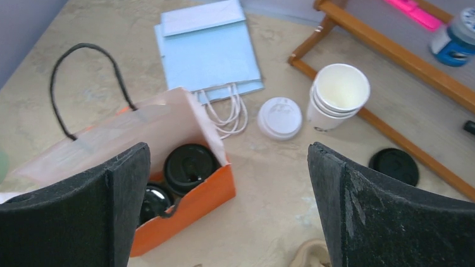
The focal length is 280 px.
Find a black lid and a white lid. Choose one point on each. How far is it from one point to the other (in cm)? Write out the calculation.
Black lid: pixel (391, 162), depth ≈ 51.3 cm
White lid: pixel (279, 114), depth ≈ 55.9 cm
Gap across the image ≈ 22.3 cm
Depth gap = 55.9 − 51.3 = 4.6 cm
Straight-line distance = √(gap across the image² + depth gap²) = √(22.3² + 4.6²) = 22.8 cm
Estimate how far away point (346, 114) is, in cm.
45.9
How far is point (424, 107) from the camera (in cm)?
57.9
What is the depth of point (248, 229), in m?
0.504
